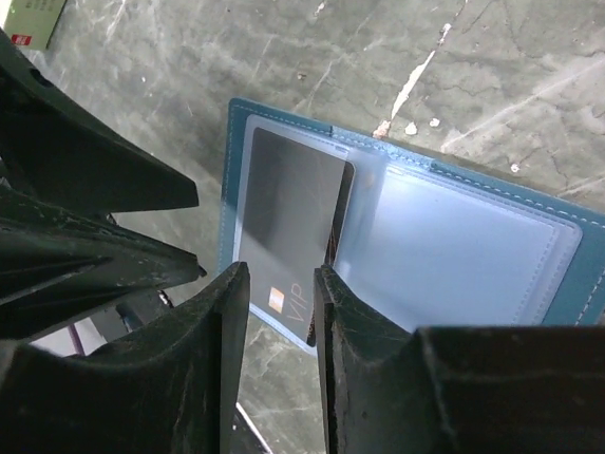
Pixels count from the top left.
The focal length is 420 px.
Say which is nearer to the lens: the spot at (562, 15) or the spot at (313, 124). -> the spot at (562, 15)
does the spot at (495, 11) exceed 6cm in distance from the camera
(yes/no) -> yes
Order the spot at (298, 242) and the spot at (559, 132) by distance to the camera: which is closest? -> the spot at (559, 132)
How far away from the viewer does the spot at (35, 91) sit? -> 15.3cm
